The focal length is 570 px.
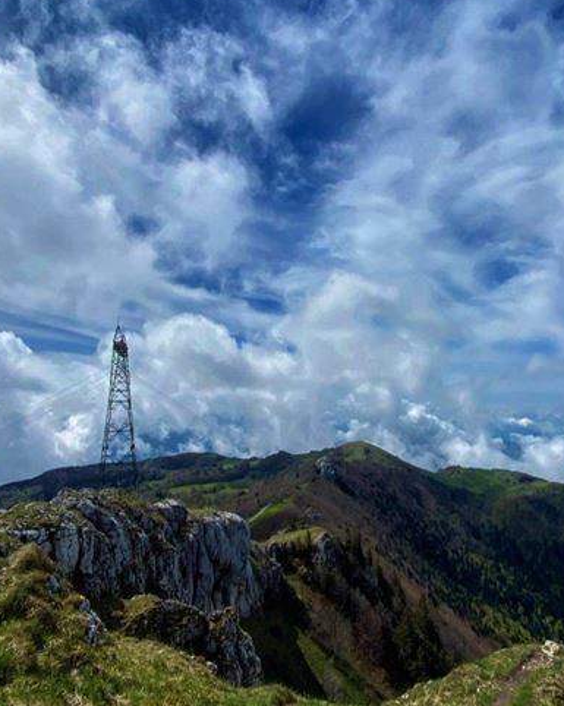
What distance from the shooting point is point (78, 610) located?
89.0ft

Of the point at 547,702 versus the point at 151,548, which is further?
the point at 151,548

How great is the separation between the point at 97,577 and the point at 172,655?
2540cm

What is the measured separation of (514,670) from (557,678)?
276 centimetres

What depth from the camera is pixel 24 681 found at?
18617 millimetres

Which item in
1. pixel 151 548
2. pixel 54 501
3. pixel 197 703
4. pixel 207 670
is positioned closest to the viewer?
pixel 197 703

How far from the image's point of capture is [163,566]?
245ft

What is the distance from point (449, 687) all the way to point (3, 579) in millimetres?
24713

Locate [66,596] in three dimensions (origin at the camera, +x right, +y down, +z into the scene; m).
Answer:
(-10.74, 12.39, 28.36)

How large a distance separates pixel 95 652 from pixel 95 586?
28.4 meters

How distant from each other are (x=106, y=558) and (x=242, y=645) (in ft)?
48.8

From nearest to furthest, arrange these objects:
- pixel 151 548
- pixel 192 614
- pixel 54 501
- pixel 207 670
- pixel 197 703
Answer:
pixel 197 703, pixel 207 670, pixel 192 614, pixel 54 501, pixel 151 548

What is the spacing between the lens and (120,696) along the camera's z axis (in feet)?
63.7

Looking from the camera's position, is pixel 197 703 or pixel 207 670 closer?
pixel 197 703

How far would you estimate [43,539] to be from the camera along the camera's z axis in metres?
43.9

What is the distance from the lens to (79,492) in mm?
62060

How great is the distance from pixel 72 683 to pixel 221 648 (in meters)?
27.8

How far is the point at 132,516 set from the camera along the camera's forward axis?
7178cm

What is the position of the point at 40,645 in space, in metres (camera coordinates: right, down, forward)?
(-9.13, 11.21, 21.48)

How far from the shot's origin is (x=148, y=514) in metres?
78.5

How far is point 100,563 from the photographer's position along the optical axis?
51552mm

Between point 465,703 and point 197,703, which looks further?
point 465,703

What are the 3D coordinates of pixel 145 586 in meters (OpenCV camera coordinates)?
(-15.57, 27.22, 64.93)
